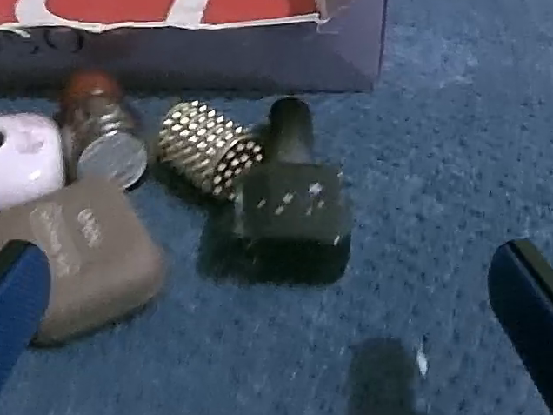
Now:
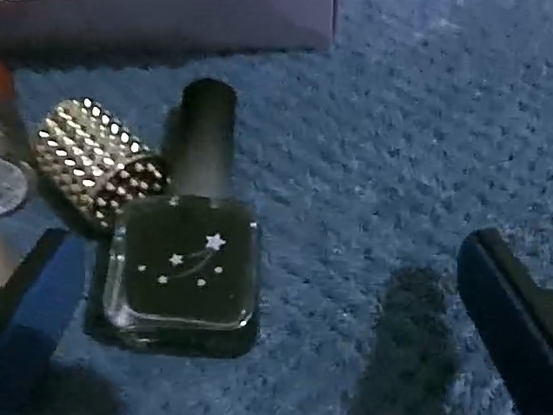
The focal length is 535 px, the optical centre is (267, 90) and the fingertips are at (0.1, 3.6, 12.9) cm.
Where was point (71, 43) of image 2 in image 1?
[164, 81]
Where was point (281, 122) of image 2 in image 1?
[342, 135]
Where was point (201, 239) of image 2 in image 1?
[306, 186]
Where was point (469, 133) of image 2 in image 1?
[486, 144]
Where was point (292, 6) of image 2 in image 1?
[351, 52]
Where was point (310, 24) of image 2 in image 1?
[363, 69]
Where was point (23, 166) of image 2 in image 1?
[144, 149]
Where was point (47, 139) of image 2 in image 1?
[171, 125]
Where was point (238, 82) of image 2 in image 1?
[309, 106]
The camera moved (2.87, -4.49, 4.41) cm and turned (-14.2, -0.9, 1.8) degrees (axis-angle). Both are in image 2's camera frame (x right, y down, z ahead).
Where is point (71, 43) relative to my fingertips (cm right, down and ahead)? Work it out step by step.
In image 1: (164, 81)
Lens distortion: too large to triangulate
Depth by eye ≈ 17.7 cm
Right of the camera ≈ -6.8 cm
Down from the camera ≈ -1.6 cm
Offset = (right, down, depth) - fingertips = (-6.8, -1.6, 17.7) - (0.1, 3.6, 12.9) = (-6.9, -5.2, 4.8) cm
If I closed now, would that point be between the fingertips? no
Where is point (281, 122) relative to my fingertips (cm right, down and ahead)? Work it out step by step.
In image 1: (342, 135)
Lens distortion: small
Corrected for the turn = (342, 135) rotated by (14.2, 0.9, -1.8) degrees = (351, -1)
Disparity in y = -1 - 122 = -123 px
Pixels from centre = -1 - 90 = -91 px
Depth = (focal length · move down - pixels from centre · move ahead) / disparity = (535 · (-4.49) - (-91) · 4.41) / (-123) = (-2402.15 - (-401.31)) / (-123) = -2000.84 / (-123) = 16.3 cm
Right of the camera = (x - centre x) · depth / focal length = (281 - 267) · 16.3 / 535 = 0.4 cm
Down from the camera = (y - centre y) · depth / focal length = (122 - 90) · 16.3 / 535 = 1.0 cm
Offset = (right, down, depth) - fingertips = (0.4, 1.0, 16.3) - (0.1, 3.6, 12.9) = (0.3, -2.6, 3.4) cm
If I closed now, would that point be between the fingertips? no
